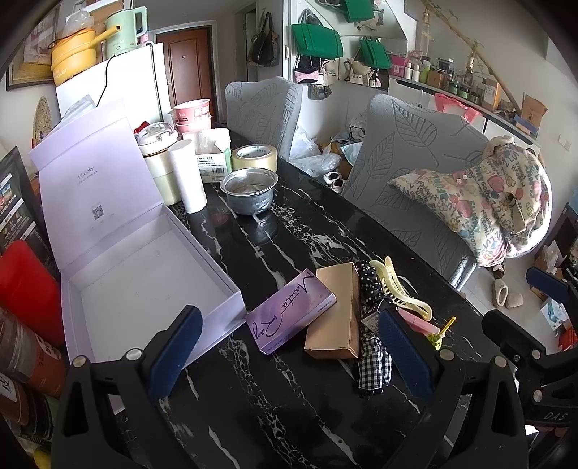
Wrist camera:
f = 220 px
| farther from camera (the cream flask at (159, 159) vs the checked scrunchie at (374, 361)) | the cream flask |
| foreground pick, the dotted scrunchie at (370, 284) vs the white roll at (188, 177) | the dotted scrunchie |
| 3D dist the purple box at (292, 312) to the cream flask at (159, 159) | 13.2 inches |
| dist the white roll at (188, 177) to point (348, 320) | 12.9 inches |
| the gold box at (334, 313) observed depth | 8.0 inches |
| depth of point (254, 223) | 14.2 inches |
